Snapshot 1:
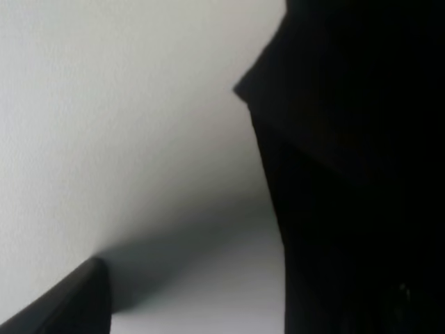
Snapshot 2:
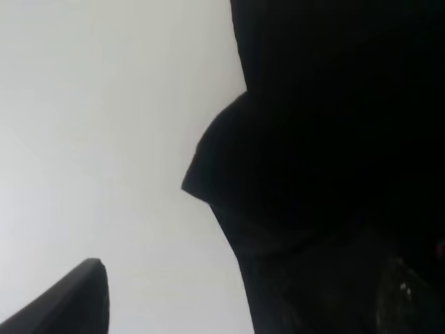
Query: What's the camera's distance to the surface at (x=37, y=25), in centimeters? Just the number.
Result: 16.3
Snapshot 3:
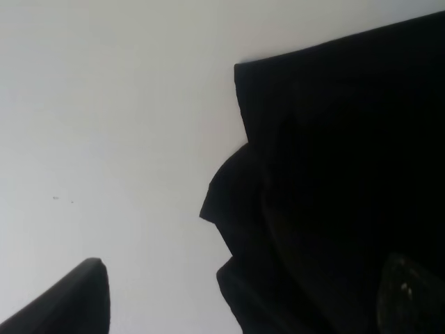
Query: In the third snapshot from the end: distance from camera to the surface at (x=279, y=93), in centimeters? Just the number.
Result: 10.5
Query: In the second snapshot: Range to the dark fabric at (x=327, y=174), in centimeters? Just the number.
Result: 18.3
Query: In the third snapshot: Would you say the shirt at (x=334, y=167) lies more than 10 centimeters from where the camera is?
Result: yes
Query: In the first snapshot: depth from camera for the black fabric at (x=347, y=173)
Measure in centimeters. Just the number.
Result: 10.8
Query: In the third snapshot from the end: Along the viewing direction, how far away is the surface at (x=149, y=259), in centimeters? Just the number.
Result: 12.3
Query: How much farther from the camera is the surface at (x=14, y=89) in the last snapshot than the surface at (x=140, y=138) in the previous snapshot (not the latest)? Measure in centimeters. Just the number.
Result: 5.3
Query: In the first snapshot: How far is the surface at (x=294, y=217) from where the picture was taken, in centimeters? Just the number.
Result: 11.6
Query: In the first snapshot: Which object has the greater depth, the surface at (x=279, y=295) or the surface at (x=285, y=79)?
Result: surface at (x=279, y=295)
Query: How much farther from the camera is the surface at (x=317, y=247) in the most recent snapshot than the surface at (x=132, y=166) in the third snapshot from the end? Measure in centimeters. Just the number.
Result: 12.4
